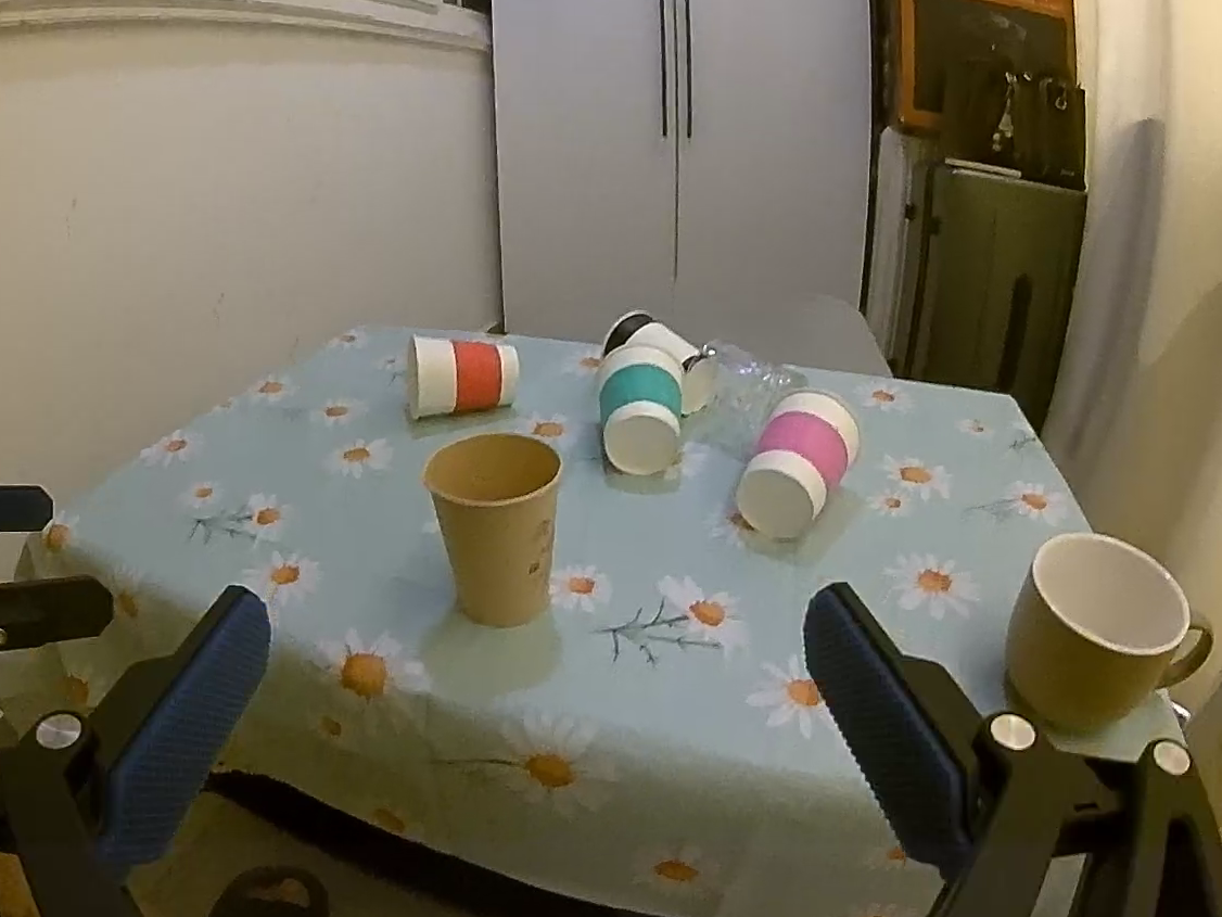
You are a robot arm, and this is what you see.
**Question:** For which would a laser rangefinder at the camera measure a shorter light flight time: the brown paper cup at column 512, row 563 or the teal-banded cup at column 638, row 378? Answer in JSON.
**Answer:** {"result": "the brown paper cup"}

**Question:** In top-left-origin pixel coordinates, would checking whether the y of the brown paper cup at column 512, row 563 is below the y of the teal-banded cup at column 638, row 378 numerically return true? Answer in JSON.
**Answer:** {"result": "no"}

